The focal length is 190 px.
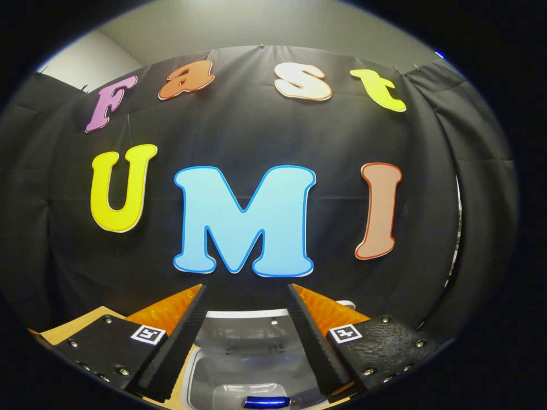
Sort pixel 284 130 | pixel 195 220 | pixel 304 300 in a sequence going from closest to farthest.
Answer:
pixel 304 300
pixel 195 220
pixel 284 130

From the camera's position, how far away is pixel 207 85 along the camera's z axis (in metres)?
0.430

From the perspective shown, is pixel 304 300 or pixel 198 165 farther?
pixel 198 165

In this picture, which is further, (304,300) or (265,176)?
(265,176)

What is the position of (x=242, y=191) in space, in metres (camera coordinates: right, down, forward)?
(-0.069, -0.034, 0.405)

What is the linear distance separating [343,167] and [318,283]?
34.5cm

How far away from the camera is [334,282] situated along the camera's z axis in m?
0.438

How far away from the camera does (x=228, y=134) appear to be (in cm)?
42.1

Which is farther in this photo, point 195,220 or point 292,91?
point 292,91

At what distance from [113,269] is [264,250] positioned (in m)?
0.521

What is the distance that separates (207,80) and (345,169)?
0.521 meters

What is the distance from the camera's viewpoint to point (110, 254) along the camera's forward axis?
394 millimetres

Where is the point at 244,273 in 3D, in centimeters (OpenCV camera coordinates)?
(-6.6, 18.5, 40.1)

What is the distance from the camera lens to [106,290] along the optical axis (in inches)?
15.25

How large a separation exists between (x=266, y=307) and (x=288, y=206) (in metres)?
0.314

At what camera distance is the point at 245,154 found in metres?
0.419

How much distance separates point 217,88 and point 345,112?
1.275ft

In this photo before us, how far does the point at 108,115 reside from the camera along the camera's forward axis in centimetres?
40.7

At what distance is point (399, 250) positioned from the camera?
459 mm

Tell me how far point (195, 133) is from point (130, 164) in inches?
9.02

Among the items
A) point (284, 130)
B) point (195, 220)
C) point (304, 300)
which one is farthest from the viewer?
point (284, 130)

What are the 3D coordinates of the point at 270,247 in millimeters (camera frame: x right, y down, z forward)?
(-4, 109, 398)

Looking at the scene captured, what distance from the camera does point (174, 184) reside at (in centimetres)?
41.1
